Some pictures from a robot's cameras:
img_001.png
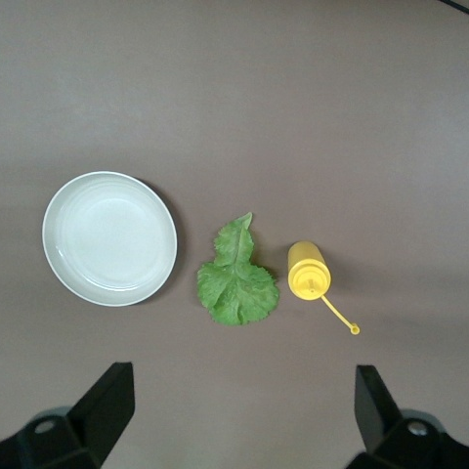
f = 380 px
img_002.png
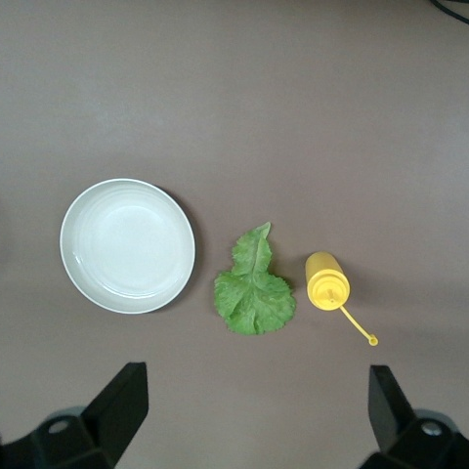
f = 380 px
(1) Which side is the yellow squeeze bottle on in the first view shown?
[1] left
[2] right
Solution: 2
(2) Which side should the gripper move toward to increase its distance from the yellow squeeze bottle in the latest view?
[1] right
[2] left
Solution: 2
